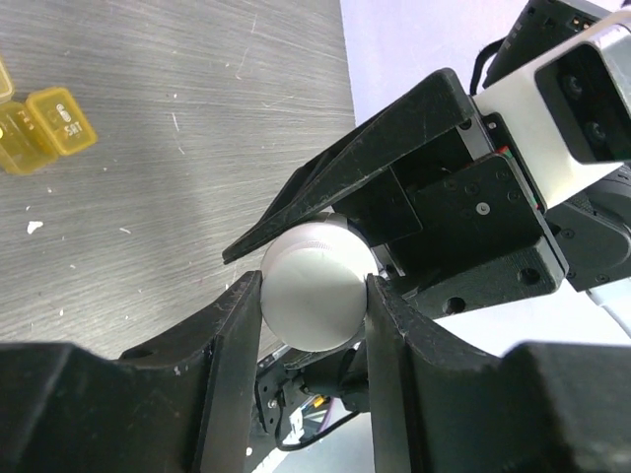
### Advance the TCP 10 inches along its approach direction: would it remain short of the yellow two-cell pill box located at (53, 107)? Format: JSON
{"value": false}

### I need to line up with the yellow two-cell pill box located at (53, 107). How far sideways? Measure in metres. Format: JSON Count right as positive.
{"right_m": -0.170}

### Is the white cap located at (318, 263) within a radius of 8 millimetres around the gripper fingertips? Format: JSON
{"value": false}

